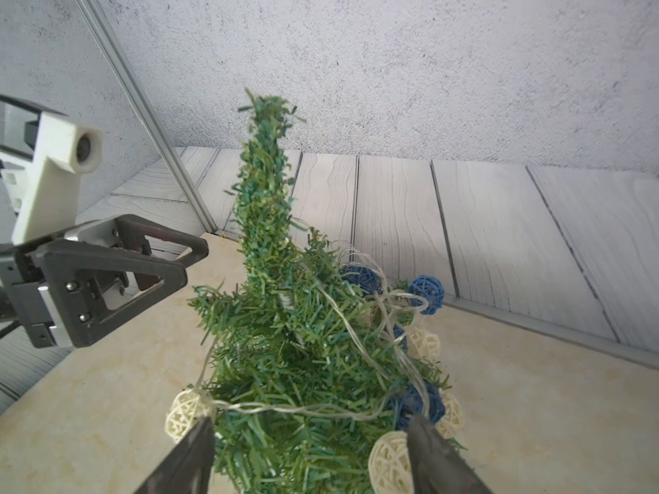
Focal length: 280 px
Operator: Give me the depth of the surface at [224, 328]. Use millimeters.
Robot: approximately 178 mm
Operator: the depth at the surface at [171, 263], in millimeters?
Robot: approximately 189 mm
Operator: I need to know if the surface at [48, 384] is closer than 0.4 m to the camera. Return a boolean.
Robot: false
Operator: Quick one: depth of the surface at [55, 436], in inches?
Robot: approximately 18.8 in
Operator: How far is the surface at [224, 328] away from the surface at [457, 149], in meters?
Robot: approximately 0.400 m
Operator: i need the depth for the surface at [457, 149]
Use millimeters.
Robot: approximately 425 mm
